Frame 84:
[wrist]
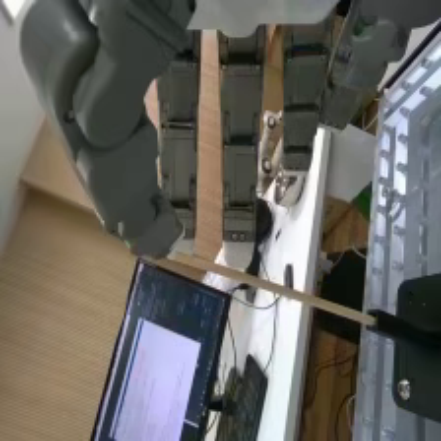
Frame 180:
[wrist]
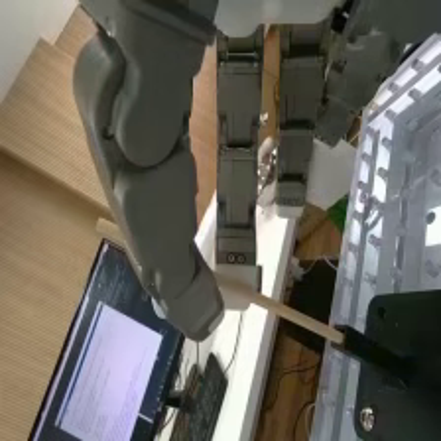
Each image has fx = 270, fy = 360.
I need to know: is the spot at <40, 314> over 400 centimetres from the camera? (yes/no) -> no
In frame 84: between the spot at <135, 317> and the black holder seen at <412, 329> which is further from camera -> The spot at <135, 317> is farther.
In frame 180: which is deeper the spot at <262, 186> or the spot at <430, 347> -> Farther: the spot at <262, 186>
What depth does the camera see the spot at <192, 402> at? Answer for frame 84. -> I'd estimate 82 centimetres.
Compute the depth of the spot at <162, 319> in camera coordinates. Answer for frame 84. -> Approximately 87 centimetres.
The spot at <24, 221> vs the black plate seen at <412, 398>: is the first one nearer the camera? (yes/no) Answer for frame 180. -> no
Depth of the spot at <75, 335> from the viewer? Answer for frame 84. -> Approximately 237 centimetres.
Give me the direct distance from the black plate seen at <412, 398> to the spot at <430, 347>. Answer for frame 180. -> Approximately 2 centimetres.
